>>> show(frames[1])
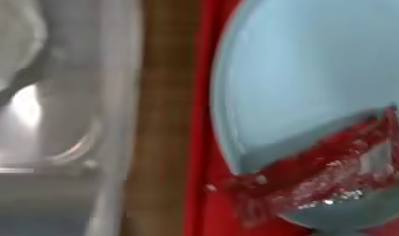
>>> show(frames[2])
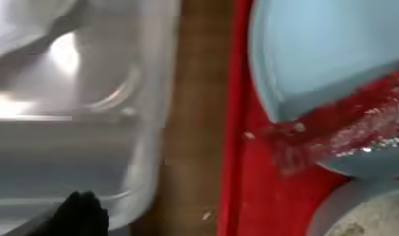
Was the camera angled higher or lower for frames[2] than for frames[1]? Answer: Lower
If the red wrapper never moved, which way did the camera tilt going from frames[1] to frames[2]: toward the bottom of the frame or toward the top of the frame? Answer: Toward the bottom of the frame
